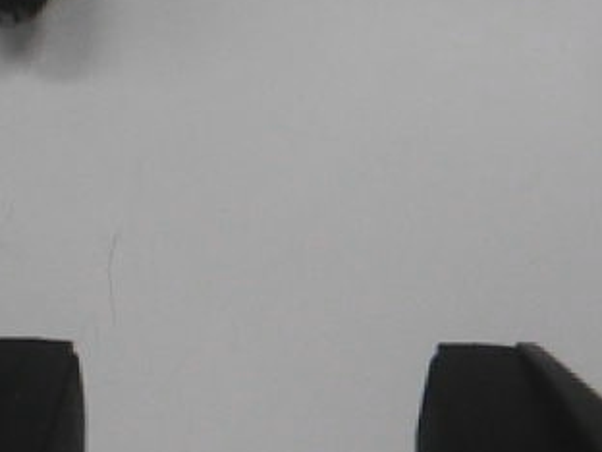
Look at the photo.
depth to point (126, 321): 26 centimeters.
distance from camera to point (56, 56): 27 centimeters.
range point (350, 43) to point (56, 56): 9 centimeters.
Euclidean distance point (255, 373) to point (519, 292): 8 centimeters.
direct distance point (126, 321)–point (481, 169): 11 centimeters.
